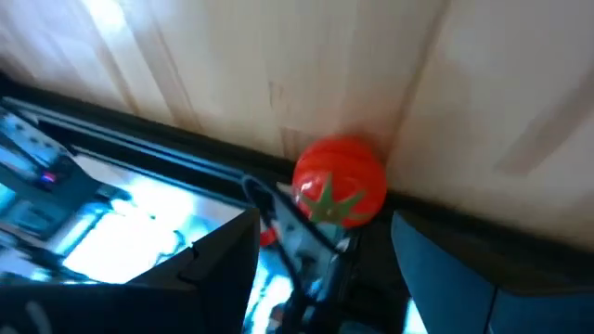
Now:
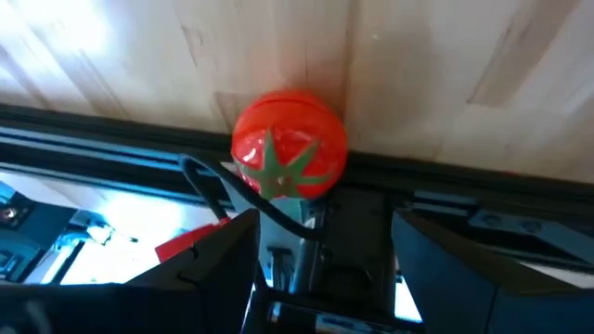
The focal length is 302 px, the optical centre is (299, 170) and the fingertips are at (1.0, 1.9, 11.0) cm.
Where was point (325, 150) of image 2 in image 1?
[370, 194]
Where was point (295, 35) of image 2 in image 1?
[358, 101]
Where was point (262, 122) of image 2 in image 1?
[322, 165]
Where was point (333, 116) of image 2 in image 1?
[378, 164]
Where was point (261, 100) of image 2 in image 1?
[322, 145]
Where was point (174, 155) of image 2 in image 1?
[236, 169]
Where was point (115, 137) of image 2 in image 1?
[189, 148]
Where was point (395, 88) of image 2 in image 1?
[434, 148]
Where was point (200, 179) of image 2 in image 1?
[255, 193]
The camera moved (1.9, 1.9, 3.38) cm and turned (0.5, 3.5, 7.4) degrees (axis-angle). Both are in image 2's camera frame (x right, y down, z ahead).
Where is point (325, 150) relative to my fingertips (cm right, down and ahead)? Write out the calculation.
Same point in image 1: (370, 194)
Lens distortion: small
Without the rotation = (370, 194) rotated by (-0.5, -3.5, -7.4) degrees = (353, 188)
Shift in y = 188 - 150 = 38 px
Pixels from centre = 188 - 170 = 18 px
Depth = (focal length * move down - pixels from centre * move ahead) / shift = (302 * 1.9 - 18 * 3.38) / 38 = (573.8 - 60.84) / 38 = 512.96 / 38 = 13.5 cm
Right of the camera = (x - centre x) * depth / focal length = (325 - 299) * 13.5 / 302 = 1.2 cm
Down from the camera = (y - centre y) * depth / focal length = (150 - 170) * 13.5 / 302 = -0.9 cm
From the fingertips = (right, down, depth) - fingertips = (1.2, -0.9, 13.5) - (1.0, 1.9, 11.0) = (0.2, -2.8, 2.5) cm
Between the fingers? no
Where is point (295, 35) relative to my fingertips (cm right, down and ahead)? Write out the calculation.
Same point in image 1: (358, 101)
Lens distortion: small
Without the rotation = (358, 101) rotated by (-0.5, -3.5, -7.4) degrees = (330, 99)
Shift in y = 99 - 35 = 64 px
Pixels from centre = 99 - 170 = -71 px
Depth = (focal length * move down - pixels from centre * move ahead) / shift = (302 * 1.9 - (-71) * 3.38) / 64 = (573.8 - (-239.98)) / 64 = 813.78 / 64 = 12.7 cm
Right of the camera = (x - centre x) * depth / focal length = (295 - 299) * 12.7 / 302 = -0.2 cm
Down from the camera = (y - centre y) * depth / focal length = (35 - 170) * 12.7 / 302 = -5.7 cm
From the fingertips = (right, down, depth) - fingertips = (-0.2, -5.7, 12.7) - (1.0, 1.9, 11.0) = (-1.2, -7.6, 1.7) cm
Between the fingers? no
